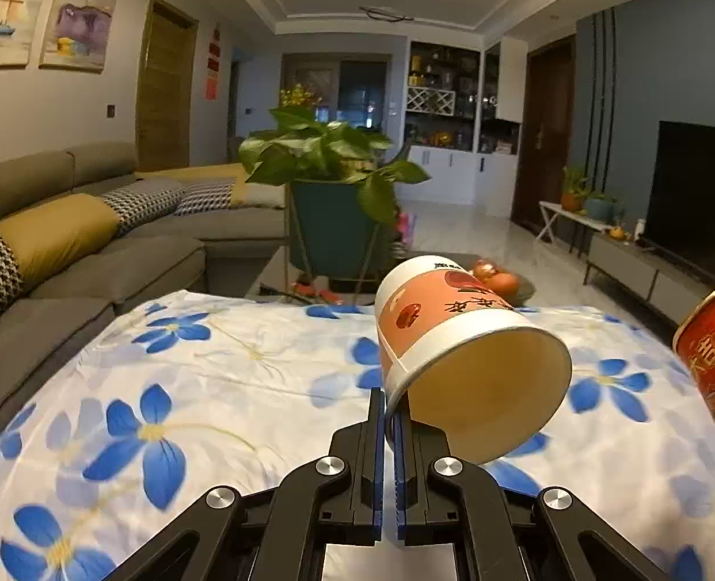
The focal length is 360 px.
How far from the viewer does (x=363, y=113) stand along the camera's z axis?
436.8cm

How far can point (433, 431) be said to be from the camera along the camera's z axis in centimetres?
9.0

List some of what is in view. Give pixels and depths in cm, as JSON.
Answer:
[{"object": "orange-and-white paper cup", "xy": [451, 343], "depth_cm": 9.4}, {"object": "potted plant", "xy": [336, 176], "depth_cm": 47.3}, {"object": "grey sofa", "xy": [145, 264], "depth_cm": 104.6}, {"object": "flowered cloth", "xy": [163, 383], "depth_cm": 24.4}]

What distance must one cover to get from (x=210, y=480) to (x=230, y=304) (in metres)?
0.28

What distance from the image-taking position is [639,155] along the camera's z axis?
1775mm

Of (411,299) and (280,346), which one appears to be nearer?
(411,299)

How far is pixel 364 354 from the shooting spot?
1.056 ft

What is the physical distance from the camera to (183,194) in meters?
1.85

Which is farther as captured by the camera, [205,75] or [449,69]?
[449,69]

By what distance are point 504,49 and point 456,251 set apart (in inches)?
116.38

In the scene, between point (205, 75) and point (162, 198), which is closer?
point (162, 198)

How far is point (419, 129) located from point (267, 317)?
464.5cm

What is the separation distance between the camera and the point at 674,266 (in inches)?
53.96

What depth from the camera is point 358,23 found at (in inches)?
143.98

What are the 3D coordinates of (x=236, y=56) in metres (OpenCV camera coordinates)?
(-1.618, -3.007, 3.587)

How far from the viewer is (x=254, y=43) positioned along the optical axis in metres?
3.82

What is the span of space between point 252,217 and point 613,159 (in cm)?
261.7

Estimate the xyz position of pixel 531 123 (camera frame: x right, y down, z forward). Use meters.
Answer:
(1.986, -2.027, 3.452)
